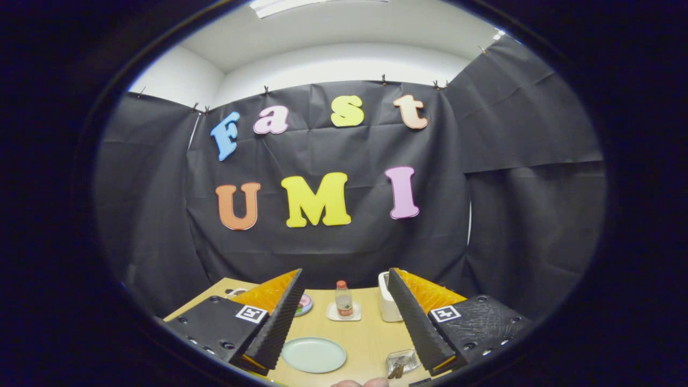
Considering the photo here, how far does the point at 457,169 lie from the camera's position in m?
0.846

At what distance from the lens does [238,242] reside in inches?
33.76

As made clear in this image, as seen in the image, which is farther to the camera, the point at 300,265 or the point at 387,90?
the point at 387,90

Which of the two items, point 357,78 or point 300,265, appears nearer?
point 300,265

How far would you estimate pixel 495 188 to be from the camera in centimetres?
58.6

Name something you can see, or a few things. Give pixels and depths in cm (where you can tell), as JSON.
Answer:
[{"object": "wire cutlery holder", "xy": [402, 363]}, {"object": "pale green plate", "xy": [313, 354]}, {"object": "white square coaster", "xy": [356, 315], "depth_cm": 52.4}, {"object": "white container", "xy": [387, 305], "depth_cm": 43.7}]

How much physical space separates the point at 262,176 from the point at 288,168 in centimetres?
17.3

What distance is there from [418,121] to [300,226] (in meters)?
0.995

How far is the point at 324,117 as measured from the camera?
0.923 metres

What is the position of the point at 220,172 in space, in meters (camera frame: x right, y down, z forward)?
(-0.839, -0.180, 0.886)

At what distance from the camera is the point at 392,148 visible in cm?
91.7

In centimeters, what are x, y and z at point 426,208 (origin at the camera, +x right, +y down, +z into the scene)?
(42.3, 7.2, 88.1)

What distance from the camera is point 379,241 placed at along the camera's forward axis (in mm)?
868

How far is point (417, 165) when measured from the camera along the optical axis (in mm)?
887

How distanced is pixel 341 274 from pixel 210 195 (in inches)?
39.23

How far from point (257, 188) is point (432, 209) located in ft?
3.258

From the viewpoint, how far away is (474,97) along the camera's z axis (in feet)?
1.867
